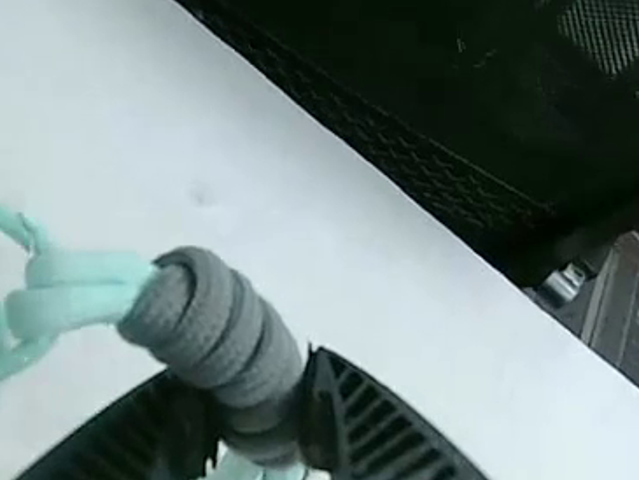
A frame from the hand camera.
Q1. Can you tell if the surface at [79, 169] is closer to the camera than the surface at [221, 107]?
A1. yes

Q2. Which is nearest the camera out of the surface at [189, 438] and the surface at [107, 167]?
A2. the surface at [189, 438]

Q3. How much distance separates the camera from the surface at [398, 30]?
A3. 0.569 m

